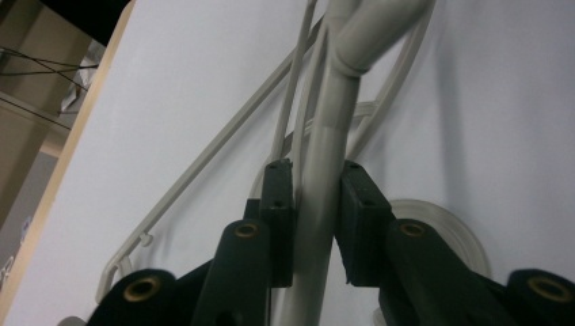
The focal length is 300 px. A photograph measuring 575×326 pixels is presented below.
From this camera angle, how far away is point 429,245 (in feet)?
0.211

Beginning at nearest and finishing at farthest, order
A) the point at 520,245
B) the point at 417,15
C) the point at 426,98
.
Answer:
the point at 417,15 → the point at 520,245 → the point at 426,98

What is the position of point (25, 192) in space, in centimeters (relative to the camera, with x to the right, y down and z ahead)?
(-170.7, 19.0, 189.7)

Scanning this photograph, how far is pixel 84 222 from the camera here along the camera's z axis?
30.6cm

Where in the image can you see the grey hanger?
[324,169]

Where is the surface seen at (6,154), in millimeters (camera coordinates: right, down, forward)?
(-1223, -38, 1269)

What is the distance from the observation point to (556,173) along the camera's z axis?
13.1 cm

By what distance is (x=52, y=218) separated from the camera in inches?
13.51

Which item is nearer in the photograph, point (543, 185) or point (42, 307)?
point (543, 185)

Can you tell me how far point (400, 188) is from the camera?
16.2cm

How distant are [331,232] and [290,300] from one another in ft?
0.075

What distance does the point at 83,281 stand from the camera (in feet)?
0.880

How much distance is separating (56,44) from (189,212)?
1.674 metres

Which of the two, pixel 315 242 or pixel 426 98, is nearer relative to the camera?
pixel 315 242

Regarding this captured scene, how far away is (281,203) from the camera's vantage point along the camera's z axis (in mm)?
79

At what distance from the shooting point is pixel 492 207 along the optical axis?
13.8 cm

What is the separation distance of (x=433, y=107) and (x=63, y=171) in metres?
0.478

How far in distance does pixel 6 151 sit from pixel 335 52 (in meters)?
1.714
